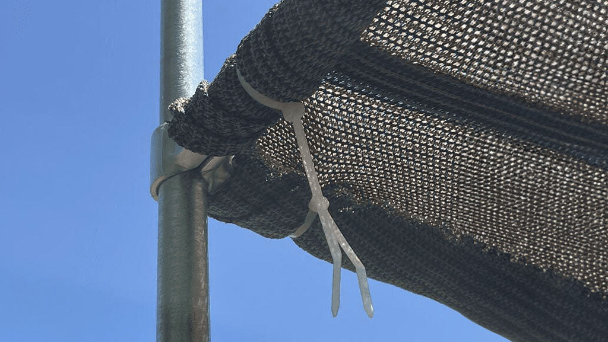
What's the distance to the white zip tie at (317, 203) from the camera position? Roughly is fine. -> Around 683 mm
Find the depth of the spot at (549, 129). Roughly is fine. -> Around 796 mm
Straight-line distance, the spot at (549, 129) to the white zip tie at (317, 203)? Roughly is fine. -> Around 214 mm
